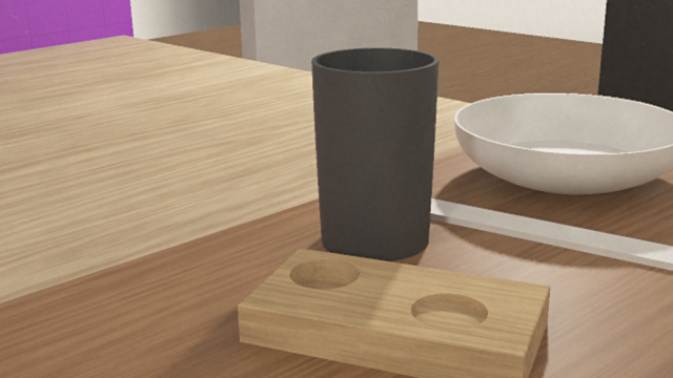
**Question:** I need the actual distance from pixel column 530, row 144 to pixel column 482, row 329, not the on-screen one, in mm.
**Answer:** 232

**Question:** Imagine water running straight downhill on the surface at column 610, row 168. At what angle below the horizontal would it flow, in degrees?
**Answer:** 78

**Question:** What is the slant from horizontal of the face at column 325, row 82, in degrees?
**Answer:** 89

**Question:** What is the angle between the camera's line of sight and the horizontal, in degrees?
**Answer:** 20

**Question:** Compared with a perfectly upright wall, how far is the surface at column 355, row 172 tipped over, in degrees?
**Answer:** 2

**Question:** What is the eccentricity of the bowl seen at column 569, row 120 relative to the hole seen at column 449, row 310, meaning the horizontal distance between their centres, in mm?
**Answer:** 194

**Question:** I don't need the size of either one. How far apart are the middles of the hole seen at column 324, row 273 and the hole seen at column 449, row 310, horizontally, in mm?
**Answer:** 52

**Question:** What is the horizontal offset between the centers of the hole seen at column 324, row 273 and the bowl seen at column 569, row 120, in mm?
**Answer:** 192

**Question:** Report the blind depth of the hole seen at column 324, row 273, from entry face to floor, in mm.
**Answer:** 9

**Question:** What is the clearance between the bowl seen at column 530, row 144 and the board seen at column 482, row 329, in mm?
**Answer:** 104

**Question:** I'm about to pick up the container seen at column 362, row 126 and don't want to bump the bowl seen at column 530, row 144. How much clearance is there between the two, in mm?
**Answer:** 47

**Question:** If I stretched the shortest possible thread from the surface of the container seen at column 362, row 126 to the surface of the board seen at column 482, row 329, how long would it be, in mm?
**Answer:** 25

